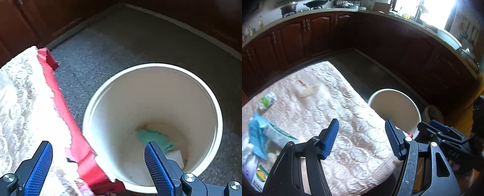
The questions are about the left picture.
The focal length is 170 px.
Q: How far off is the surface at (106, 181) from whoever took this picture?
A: About 15.8 centimeters from the camera.
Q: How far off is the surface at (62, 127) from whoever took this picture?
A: About 23.3 centimeters from the camera.
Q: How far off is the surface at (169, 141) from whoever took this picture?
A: About 47.3 centimeters from the camera.
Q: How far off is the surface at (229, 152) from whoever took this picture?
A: About 62.2 centimeters from the camera.
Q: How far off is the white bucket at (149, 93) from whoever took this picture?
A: About 42.7 centimeters from the camera.
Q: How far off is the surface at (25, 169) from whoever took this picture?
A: About 7.5 centimeters from the camera.
